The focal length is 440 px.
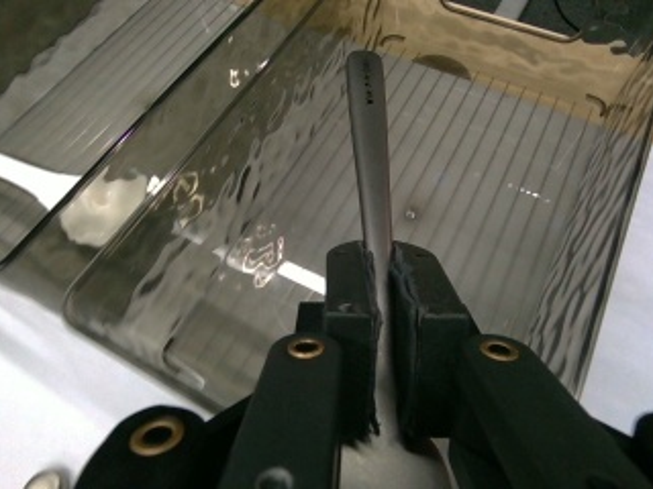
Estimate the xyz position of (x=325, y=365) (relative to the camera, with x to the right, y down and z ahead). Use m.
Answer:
(0.000, 0.019, 0.068)

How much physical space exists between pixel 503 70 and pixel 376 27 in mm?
84

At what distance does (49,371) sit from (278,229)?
0.421ft

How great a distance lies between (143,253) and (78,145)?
5.84 inches

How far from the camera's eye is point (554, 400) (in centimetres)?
6.0

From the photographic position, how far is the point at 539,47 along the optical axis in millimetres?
257

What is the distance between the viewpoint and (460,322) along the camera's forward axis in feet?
0.249

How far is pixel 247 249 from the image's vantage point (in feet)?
0.757

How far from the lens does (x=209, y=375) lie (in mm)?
203

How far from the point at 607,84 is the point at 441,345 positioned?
25.1 centimetres

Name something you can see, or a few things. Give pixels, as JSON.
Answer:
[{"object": "metal utensil", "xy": [370, 161]}]

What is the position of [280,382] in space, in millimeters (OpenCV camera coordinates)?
(-7, 20, 64)

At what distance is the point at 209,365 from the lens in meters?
0.205

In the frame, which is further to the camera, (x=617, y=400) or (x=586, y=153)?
(x=586, y=153)

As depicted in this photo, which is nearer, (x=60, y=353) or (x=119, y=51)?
(x=60, y=353)

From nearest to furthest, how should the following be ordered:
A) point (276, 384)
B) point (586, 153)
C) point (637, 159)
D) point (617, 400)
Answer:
point (276, 384)
point (637, 159)
point (617, 400)
point (586, 153)

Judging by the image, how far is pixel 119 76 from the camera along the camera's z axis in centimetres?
29.7

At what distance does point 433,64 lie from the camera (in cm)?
28.5
